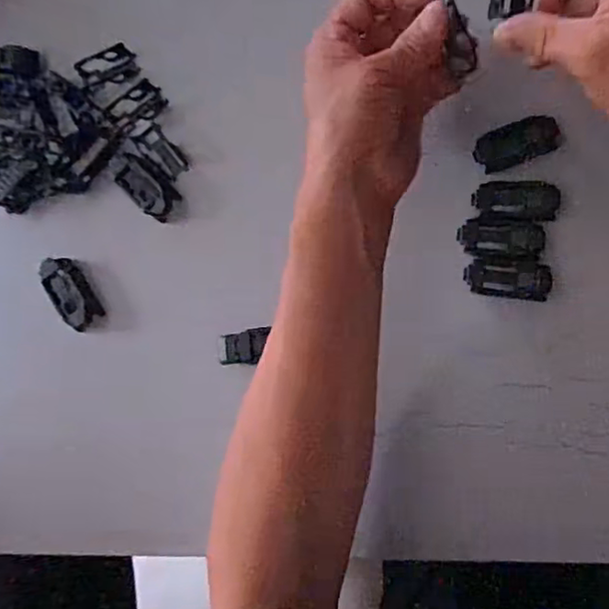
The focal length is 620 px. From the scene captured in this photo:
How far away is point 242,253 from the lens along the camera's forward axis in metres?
0.435

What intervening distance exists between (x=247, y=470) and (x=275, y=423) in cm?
2.5

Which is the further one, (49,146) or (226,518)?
(49,146)

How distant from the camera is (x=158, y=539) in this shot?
430mm

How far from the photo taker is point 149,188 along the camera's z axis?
1.404 ft

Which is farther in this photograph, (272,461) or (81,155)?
(81,155)

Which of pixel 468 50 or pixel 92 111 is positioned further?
pixel 92 111

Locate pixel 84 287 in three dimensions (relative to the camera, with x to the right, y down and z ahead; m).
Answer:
(-0.134, -0.010, 0.442)

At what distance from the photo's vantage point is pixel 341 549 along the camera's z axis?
331 millimetres

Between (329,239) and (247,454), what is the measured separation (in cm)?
11.2

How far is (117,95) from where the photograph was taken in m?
0.450

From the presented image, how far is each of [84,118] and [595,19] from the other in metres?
0.335

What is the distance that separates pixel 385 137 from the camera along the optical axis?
0.994ft

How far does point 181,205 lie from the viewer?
43.3 cm

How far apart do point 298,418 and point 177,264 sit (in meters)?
0.167

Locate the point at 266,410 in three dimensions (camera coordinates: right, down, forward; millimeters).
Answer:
(-14, 52, 313)

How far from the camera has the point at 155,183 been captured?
42.8 centimetres

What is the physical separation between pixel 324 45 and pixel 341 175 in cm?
8.1

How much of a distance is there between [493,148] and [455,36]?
0.217 feet

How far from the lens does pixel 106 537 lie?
43.4cm

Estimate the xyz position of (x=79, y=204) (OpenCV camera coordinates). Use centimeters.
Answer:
(-14.0, -6.6, 45.2)
